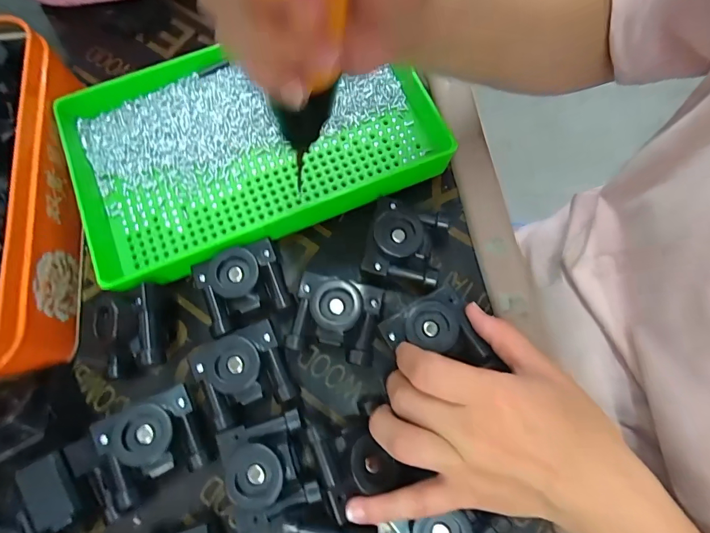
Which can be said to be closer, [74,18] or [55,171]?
[55,171]

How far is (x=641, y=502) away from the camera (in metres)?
0.186

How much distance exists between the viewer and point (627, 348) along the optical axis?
0.273 metres

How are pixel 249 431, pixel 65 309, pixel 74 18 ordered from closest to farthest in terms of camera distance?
pixel 249 431, pixel 65 309, pixel 74 18

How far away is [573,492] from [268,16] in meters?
0.231

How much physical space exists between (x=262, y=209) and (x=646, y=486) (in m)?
0.266

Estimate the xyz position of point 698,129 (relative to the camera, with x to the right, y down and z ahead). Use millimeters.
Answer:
(178, -71, 209)

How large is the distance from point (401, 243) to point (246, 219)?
11.1cm

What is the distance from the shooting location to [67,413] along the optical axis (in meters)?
0.254

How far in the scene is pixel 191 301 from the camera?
28.3 cm

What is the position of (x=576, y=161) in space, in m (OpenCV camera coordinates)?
(0.547, -0.260, 0.994)

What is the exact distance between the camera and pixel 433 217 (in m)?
0.275

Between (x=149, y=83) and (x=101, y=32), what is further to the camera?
(x=101, y=32)

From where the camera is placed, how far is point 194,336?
0.276m

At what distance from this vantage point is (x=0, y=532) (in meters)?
0.225

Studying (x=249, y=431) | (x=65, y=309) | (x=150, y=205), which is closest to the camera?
(x=249, y=431)

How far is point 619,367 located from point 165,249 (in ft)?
1.058

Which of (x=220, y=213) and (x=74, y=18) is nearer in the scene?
(x=220, y=213)

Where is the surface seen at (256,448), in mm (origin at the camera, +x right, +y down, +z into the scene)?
(-54, 100, 221)

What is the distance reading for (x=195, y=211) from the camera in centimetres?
28.6

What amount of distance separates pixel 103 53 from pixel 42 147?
0.127 m

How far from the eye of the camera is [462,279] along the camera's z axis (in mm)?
284

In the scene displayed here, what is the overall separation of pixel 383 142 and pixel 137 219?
0.185 m
